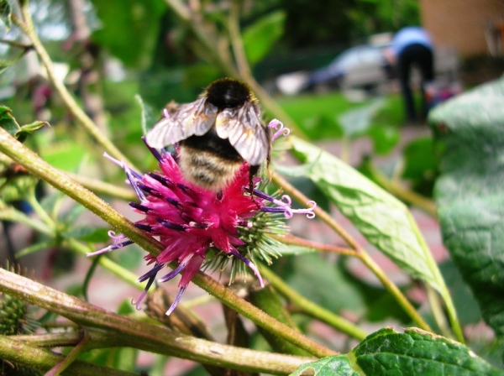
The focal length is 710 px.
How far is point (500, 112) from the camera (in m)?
0.135
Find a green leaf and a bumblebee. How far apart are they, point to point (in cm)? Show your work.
Green leaf: at (371, 213), depth ≈ 11.7 cm
Bumblebee: at (216, 134), depth ≈ 9.7 cm
Offset across the image ≈ 2.7 cm
Depth offset = 11.7 - 9.7 = 2.0 cm
Straight-line distance = √(offset across the image² + depth offset²) = √(2.7² + 2.0²) = 3.4 cm
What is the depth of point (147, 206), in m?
0.095
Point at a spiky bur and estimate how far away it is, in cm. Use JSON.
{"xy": [204, 221], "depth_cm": 9.3}
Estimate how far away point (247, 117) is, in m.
0.097
